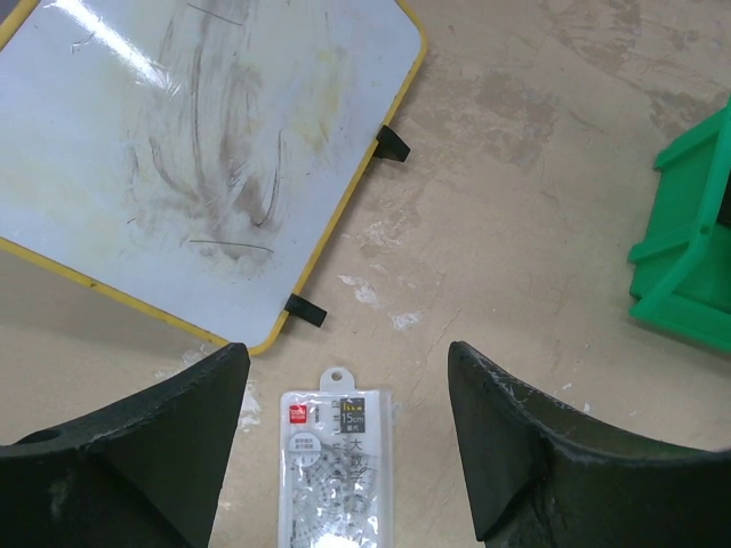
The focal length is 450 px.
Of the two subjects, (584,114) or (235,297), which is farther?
(584,114)

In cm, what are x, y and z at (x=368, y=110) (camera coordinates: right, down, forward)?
(-0.2, -12.9, 34.2)

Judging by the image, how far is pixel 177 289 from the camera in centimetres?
27.3

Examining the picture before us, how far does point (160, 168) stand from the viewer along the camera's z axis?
0.859ft

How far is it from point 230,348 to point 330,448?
0.702 ft

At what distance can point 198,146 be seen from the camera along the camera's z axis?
0.273 metres

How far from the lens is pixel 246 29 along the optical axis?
283 millimetres

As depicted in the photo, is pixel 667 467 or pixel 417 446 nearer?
pixel 667 467

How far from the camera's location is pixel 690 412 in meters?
0.346

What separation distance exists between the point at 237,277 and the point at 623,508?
27.1 cm

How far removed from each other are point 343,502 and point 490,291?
0.194m

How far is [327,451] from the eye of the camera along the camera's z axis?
0.321m

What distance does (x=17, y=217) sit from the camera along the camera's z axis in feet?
0.737

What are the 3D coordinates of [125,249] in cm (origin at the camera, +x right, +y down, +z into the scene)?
(-14.2, -1.6, 25.4)

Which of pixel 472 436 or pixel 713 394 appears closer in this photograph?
pixel 472 436

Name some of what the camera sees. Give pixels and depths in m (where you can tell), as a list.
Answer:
- yellow-edged whiteboard [217, 148]: 0.280 m
- clear speckled packet [337, 457]

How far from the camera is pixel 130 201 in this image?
0.835 ft

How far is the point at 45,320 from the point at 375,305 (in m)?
0.251
